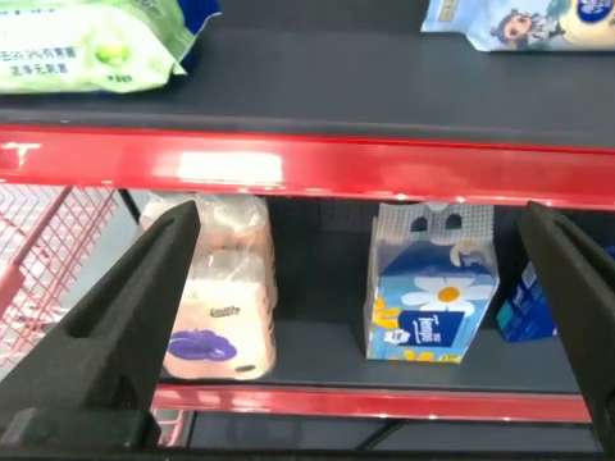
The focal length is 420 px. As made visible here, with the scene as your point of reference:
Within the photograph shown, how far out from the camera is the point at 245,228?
0.528 metres

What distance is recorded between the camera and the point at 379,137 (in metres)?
0.263

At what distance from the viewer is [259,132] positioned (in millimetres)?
262

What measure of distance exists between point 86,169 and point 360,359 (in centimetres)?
44.9

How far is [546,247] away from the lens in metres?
0.108

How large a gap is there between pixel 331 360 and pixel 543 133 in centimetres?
43.3

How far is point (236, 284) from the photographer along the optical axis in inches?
18.10

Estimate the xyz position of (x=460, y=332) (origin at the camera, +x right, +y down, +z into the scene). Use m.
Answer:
(0.193, 0.129, 0.523)

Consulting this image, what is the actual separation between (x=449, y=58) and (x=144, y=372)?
319mm

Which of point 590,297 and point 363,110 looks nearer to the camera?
point 590,297

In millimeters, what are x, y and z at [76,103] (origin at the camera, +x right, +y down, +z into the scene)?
(-147, -81, 273)

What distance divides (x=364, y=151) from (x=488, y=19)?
0.156m

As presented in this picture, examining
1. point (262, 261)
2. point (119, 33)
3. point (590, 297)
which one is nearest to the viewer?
point (590, 297)

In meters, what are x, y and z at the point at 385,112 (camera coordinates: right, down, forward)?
(0.050, -0.077, 0.270)

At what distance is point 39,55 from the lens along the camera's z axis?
25.1cm

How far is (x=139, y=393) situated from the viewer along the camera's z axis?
85 millimetres

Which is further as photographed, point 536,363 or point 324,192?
point 536,363

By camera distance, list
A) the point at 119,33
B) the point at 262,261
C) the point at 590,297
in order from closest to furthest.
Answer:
the point at 590,297 → the point at 119,33 → the point at 262,261

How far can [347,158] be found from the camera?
25.8cm

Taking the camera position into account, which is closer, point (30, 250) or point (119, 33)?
point (119, 33)

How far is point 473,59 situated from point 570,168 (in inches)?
4.66

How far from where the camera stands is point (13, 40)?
24.6 centimetres

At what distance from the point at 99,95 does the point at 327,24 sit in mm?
194
